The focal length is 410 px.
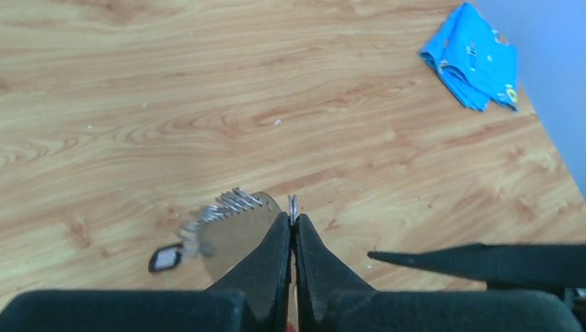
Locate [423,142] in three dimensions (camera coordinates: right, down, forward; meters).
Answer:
(0.200, -0.037, 0.630)

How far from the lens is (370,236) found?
1.752 feet

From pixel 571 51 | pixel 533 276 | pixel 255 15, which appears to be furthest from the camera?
pixel 571 51

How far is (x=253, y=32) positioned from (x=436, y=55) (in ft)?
1.03

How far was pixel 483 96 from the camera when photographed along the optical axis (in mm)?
711

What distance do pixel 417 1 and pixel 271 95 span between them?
0.38m

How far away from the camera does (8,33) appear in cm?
45.2

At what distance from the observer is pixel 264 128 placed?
53.2cm

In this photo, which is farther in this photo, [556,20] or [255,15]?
[556,20]

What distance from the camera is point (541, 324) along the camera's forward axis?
0.105ft

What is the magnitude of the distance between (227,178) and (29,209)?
0.20 m

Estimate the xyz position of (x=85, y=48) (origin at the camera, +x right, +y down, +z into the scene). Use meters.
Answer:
(-0.242, -0.137, 0.480)

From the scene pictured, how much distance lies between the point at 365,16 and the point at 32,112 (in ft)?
1.66

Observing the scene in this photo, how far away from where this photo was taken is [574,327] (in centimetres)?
3.2

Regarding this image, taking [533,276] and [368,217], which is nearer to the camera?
[533,276]

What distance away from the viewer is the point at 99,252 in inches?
16.11

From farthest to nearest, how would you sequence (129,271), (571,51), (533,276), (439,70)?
1. (571,51)
2. (439,70)
3. (129,271)
4. (533,276)

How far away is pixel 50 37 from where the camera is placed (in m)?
0.47

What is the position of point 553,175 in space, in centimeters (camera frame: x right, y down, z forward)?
(46.3, 1.7, 72.4)

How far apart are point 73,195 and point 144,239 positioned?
84 mm

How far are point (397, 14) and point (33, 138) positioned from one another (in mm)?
584

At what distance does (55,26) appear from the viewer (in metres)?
0.47

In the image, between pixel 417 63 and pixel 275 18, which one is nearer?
pixel 275 18
